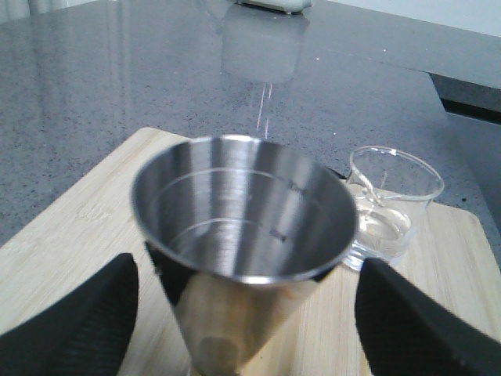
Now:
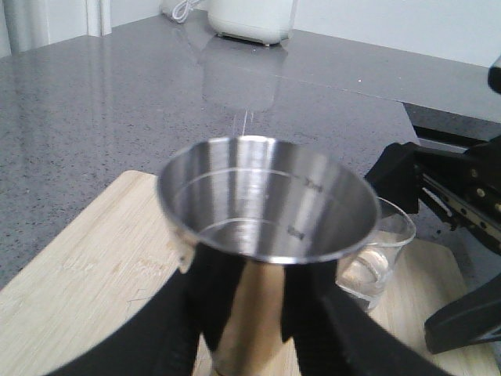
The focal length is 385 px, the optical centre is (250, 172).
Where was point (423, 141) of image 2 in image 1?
[452, 116]
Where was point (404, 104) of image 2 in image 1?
[431, 75]
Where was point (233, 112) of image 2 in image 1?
[252, 77]
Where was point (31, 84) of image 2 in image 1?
[49, 44]
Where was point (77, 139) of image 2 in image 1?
[94, 98]
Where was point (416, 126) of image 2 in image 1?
[443, 99]
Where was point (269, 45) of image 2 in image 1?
[291, 13]
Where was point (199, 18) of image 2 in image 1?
out of view
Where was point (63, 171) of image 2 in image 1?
[80, 127]
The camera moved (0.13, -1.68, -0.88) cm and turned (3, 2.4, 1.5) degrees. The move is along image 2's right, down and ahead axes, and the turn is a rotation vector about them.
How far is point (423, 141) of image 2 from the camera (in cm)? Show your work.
Match in image 1: (452, 116)
Lens distortion: small
Without the rotation = (452, 116) rotated by (-3, -2.4, -1.5) degrees = (429, 132)
Parallax in y = 132 - 141 = -9 px, too small to triangulate
Depth ≈ 75.3 cm
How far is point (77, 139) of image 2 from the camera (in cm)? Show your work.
Match in image 1: (94, 98)
Lens distortion: small
Without the rotation = (94, 98) rotated by (-3, -2.4, -1.5) degrees = (75, 122)
Parallax in y = 122 - 139 = -17 px
Pixels from centre = 122 - 172 = -50 px
Depth = (focal length · move down - pixels from centre · move ahead) / parallax = (385 · (-1.68) - (-50) · (-0.88)) / (-17) = (-646.8 - 44) / (-17) = -690.8 / (-17) = 40.6 cm
